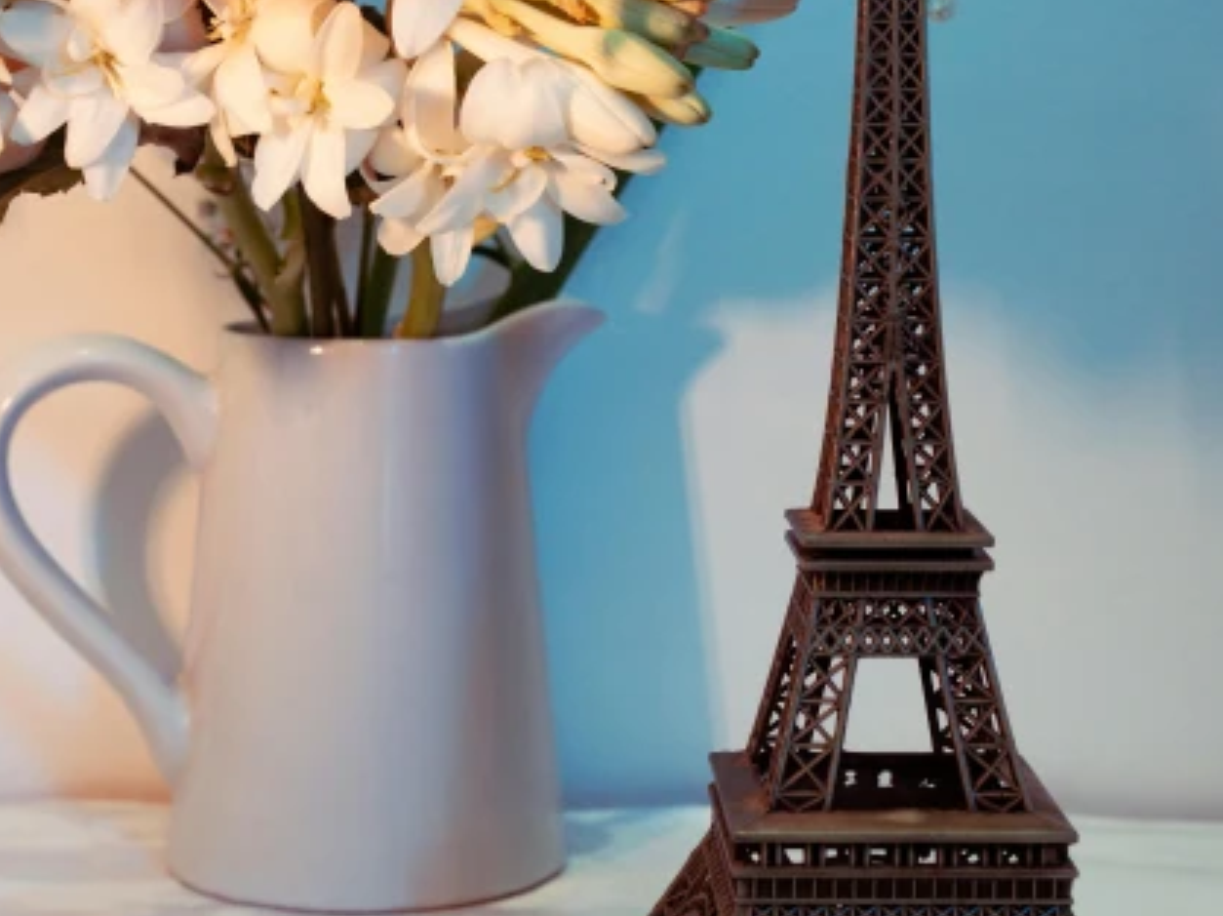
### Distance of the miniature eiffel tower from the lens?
0.602 meters

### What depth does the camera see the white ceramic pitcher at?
0.667 meters

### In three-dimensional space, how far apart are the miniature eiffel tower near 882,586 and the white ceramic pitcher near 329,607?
0.114 meters

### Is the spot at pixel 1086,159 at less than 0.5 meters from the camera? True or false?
False

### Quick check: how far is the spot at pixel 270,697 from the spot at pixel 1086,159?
0.207 meters

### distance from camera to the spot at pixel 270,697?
0.669 meters

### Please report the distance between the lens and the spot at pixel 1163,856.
0.726 meters

